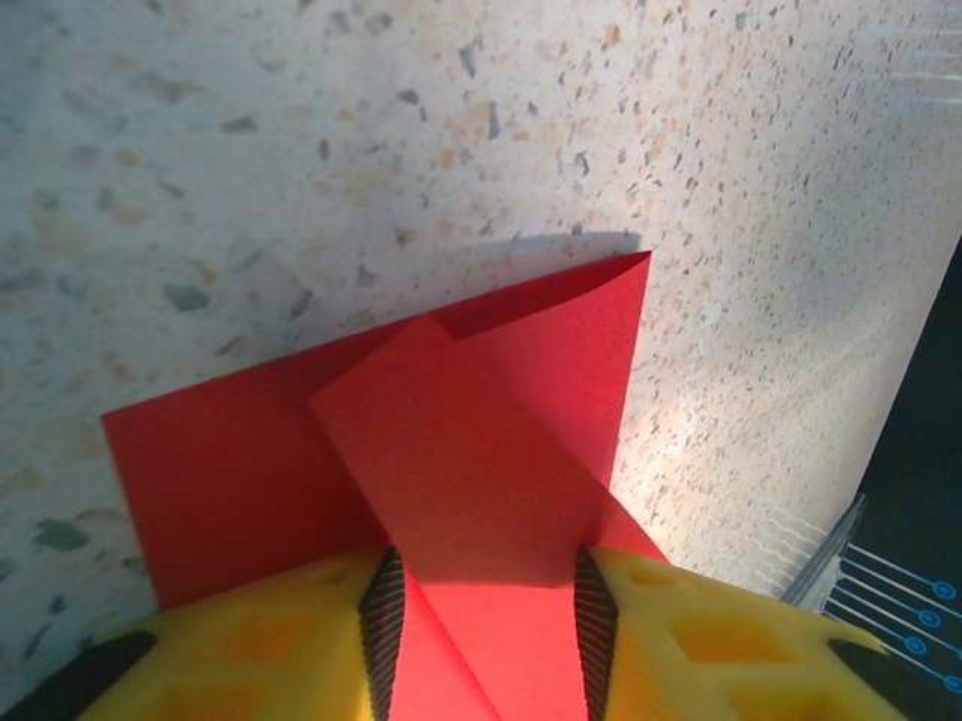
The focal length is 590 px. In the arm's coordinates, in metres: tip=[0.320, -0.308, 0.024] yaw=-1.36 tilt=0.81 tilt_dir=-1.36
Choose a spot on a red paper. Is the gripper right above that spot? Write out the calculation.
Red paper: at (489, 506)
Spot straight below the gripper: (479, 567)
Offset right in the picture ≈ 0.003 m
Offset up in the picture ≈ 0.012 m
Picture right, in the arm's axes = (cos(yaw), sin(yaw)) = (cos(-1.36), sin(-1.36)) = (0.209, -0.978)
Picture up, in the arm's axes = (-sin(yaw), cos(yaw)) = (0.978, 0.209)
Move = offset right × picture right + offset up × picture up = 0.003 × (0.209, -0.978) + 0.012 × (0.978, 0.209) = (0.012, 0.000) m
Goal = tip + move = (0.320, -0.308) + (0.012, 0.000) = (0.332, -0.308) m
Length of the move = √(0.012² + 0.000²) = 0.012 m
Lined up (within 0.02 m)? 0.012 < 0.02, so yes
